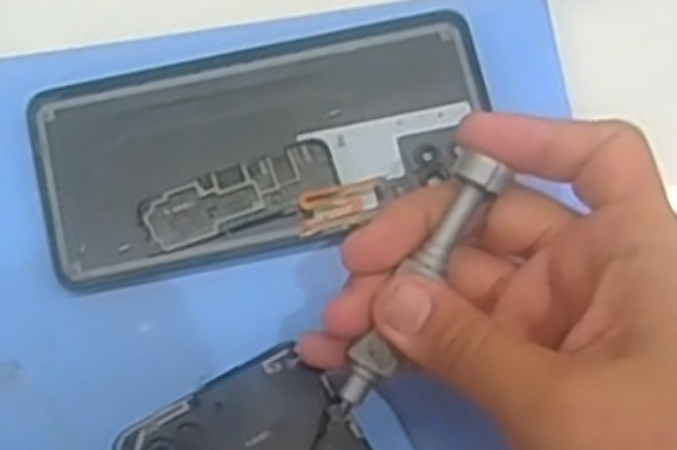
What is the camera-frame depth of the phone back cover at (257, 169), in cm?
37.4
